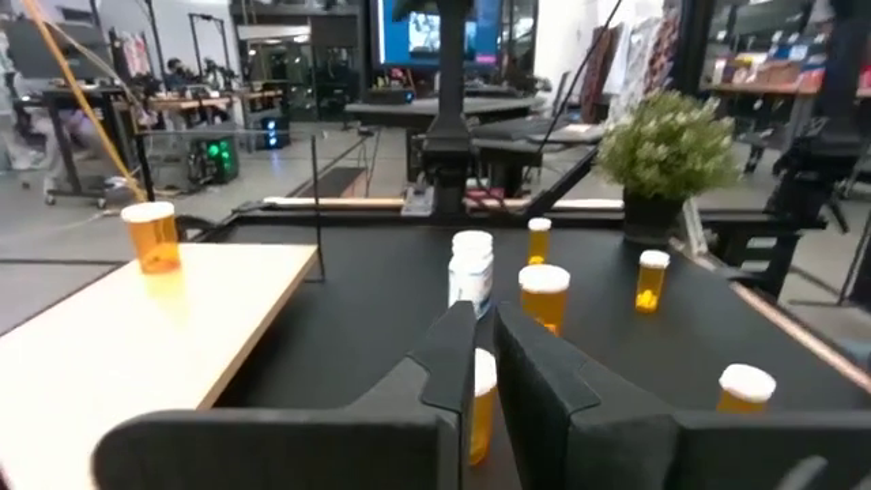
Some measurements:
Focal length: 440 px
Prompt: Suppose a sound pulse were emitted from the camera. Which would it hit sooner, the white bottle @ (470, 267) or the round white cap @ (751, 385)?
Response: The round white cap

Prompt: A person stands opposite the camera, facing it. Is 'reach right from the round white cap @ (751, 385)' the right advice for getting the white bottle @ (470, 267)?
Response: Yes

